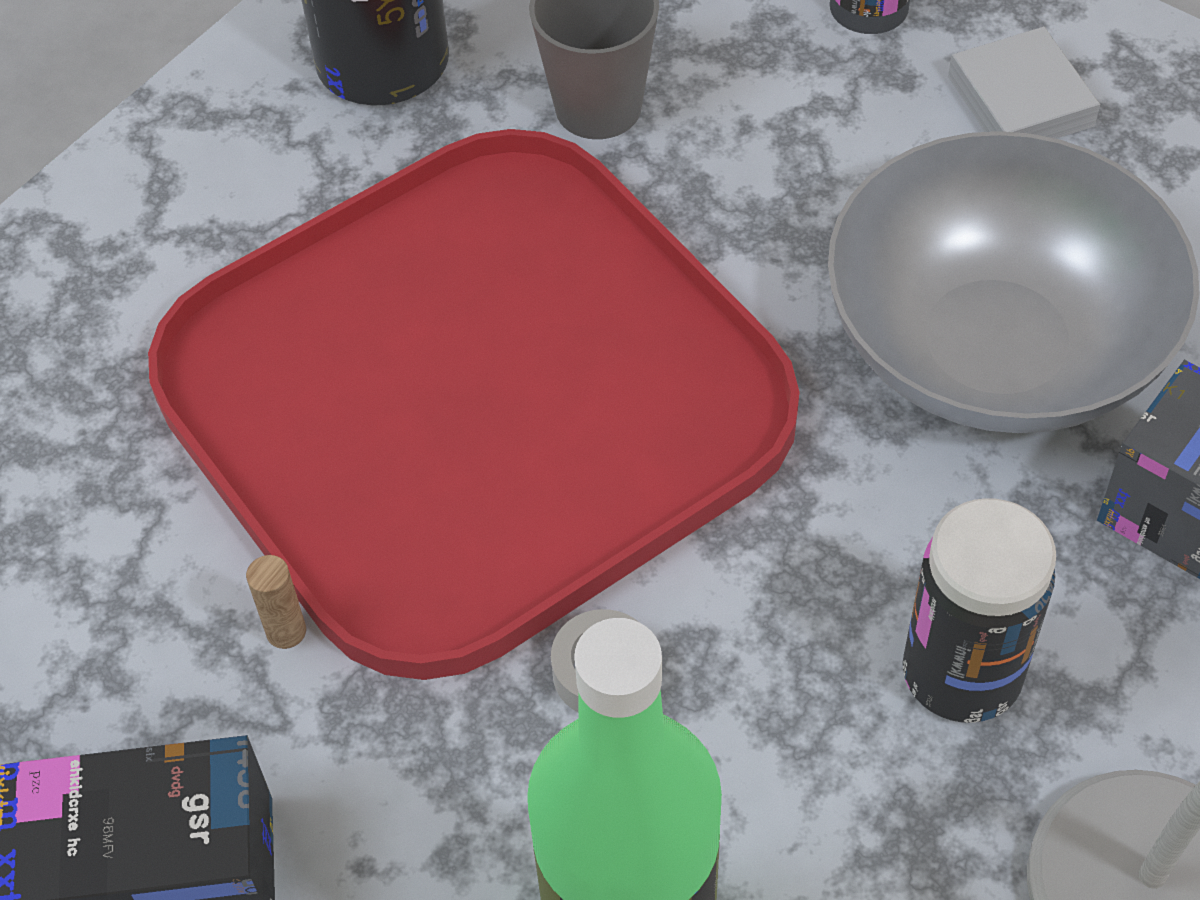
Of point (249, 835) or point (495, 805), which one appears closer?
point (249, 835)

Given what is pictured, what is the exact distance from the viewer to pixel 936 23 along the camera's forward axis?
1.276 metres

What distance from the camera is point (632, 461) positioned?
43.07 inches

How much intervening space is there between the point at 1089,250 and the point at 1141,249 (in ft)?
0.106

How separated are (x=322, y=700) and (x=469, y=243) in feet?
0.993

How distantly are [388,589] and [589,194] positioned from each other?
0.947 feet

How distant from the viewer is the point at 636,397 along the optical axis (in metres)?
1.118

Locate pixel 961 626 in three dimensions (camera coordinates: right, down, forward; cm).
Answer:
(16.6, 8.1, 92.4)

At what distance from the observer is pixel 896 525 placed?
1070 mm

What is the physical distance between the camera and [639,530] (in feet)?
3.508

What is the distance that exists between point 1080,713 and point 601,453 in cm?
28.7

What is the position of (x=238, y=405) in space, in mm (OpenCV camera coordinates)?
(-201, -25, 1122)

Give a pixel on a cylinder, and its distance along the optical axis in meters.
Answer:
(276, 601), 0.999 meters

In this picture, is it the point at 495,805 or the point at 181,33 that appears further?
the point at 181,33

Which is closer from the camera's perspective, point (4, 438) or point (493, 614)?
point (493, 614)

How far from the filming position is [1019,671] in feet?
3.177

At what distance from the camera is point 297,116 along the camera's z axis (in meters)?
1.248

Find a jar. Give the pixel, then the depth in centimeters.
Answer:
[979,609], 91.1 centimeters

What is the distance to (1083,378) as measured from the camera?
111.1cm
